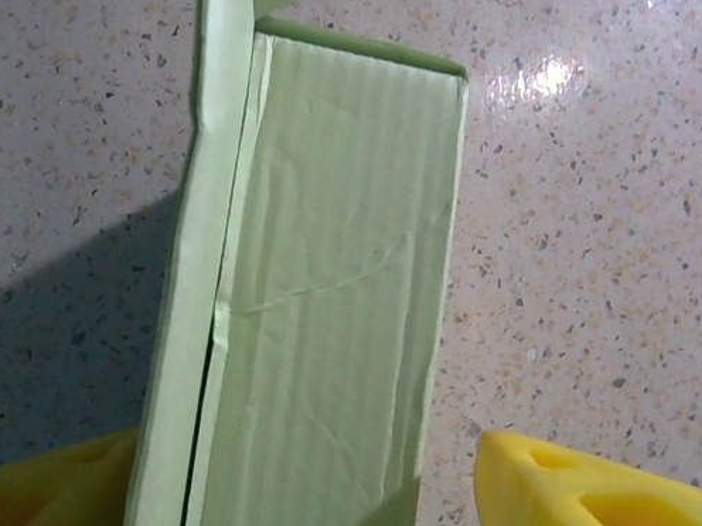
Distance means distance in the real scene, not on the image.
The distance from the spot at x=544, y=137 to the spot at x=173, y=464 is 7 in.
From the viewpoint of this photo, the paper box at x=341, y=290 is 3 in away.
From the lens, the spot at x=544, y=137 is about 8 in away.
